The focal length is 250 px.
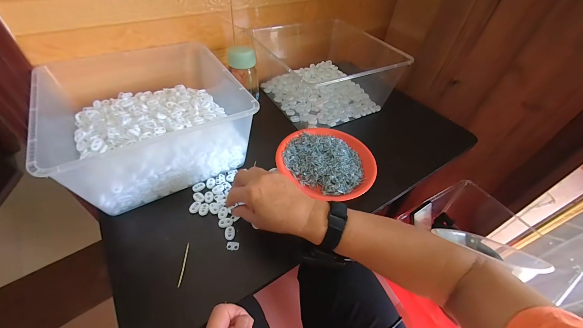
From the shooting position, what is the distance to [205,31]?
56.6cm

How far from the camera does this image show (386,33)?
36.61 inches

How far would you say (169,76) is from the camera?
58.6 centimetres

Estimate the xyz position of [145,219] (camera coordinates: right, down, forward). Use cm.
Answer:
(-27.3, 10.3, 46.5)

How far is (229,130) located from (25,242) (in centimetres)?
131.3

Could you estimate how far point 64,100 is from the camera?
0.47 meters

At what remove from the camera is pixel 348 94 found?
697mm

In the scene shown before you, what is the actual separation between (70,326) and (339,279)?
0.99 m

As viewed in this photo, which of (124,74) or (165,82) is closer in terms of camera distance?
(124,74)

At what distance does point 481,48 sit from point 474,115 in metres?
0.17

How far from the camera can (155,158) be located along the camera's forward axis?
0.40 metres

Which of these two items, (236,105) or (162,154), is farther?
(236,105)

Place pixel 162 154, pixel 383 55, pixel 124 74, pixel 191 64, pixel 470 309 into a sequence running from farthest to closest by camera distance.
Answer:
pixel 383 55 → pixel 191 64 → pixel 124 74 → pixel 162 154 → pixel 470 309

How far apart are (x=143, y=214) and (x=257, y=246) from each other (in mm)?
258

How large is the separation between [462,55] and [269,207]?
25.08 inches

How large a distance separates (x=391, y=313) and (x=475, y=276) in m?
0.27

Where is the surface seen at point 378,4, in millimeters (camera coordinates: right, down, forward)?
(288, -528, 824)

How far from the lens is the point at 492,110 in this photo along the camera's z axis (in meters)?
0.63

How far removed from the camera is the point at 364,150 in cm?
52.2

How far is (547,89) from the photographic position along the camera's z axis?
58.8cm

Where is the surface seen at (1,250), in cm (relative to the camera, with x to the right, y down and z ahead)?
(-126.2, 37.8, 108.5)

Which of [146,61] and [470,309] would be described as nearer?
[470,309]

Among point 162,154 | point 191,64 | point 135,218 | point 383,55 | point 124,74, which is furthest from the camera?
point 383,55
